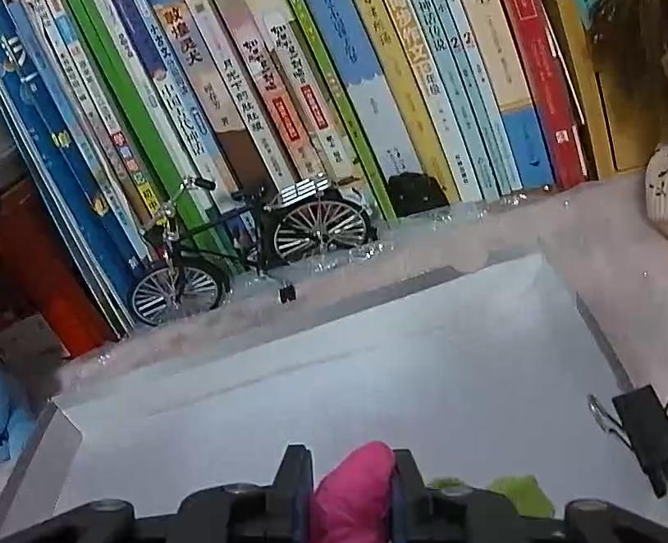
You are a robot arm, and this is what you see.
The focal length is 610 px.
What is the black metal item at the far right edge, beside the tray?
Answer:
A binder clip
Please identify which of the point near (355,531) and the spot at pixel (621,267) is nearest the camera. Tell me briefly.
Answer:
Going with the point near (355,531).
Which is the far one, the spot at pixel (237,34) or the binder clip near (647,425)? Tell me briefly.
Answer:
Farther: the spot at pixel (237,34)
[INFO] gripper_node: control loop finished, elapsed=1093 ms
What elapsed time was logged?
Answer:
The logged elapsed time was 1093 ms.
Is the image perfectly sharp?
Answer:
No, it looks somewhat soft and grainy.
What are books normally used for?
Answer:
They are used for reading and learning.
